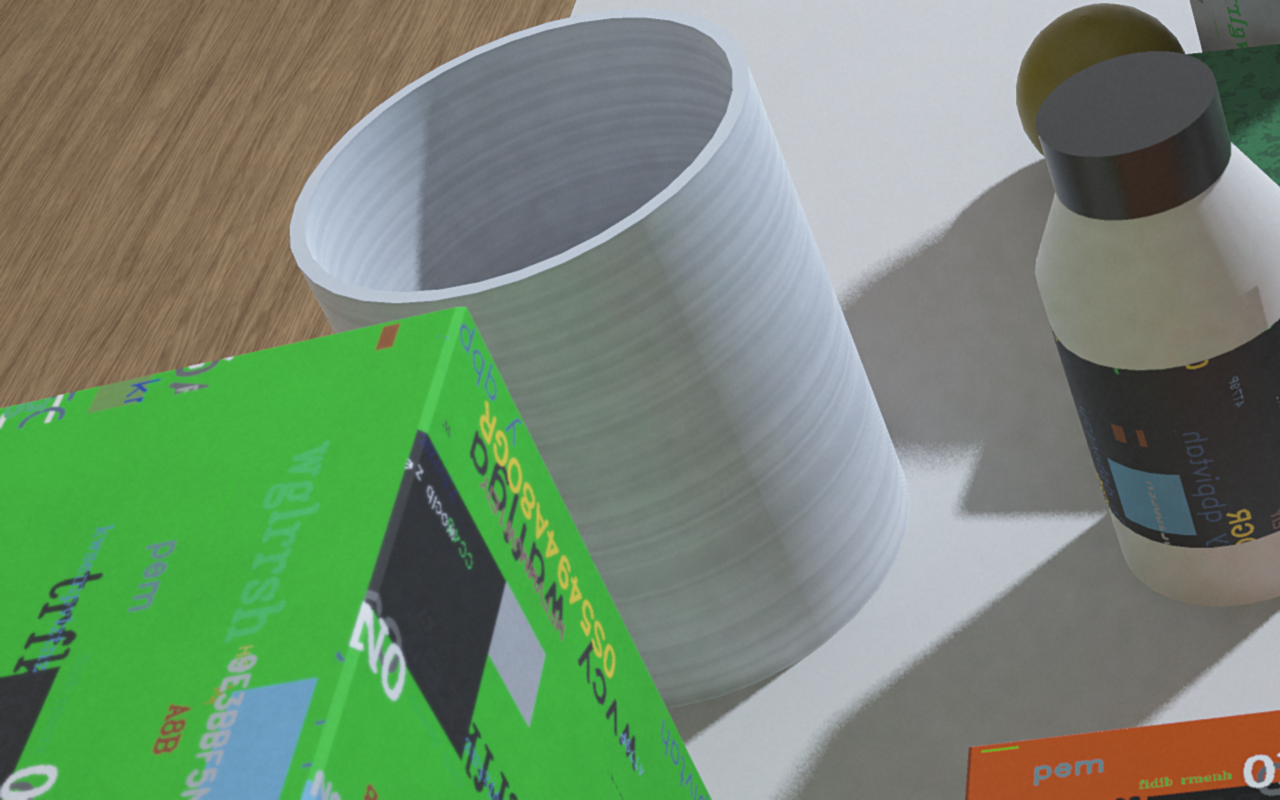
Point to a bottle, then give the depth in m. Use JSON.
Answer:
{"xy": [1168, 321], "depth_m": 0.386}

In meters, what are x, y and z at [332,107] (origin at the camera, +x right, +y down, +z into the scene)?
(-0.324, -0.308, 2.455)

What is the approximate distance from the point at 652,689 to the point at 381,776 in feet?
0.255

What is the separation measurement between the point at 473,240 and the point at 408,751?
274 mm

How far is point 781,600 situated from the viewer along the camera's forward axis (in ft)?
1.460

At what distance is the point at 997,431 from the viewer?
48.6 centimetres

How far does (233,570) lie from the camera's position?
9.01 inches

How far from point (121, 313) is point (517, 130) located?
1.853m

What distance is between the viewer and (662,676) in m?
0.450

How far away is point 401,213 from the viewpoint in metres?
0.470

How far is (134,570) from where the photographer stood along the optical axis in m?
0.235

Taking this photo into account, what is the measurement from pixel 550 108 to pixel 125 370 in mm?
1765

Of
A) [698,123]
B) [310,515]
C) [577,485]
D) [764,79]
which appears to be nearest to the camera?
[310,515]

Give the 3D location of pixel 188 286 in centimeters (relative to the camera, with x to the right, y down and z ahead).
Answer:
(-43.8, -11.0, 226.2)

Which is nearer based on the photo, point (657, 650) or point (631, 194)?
point (657, 650)

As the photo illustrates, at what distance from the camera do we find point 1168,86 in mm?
385

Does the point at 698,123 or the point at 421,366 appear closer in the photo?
the point at 421,366

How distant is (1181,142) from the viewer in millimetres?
375
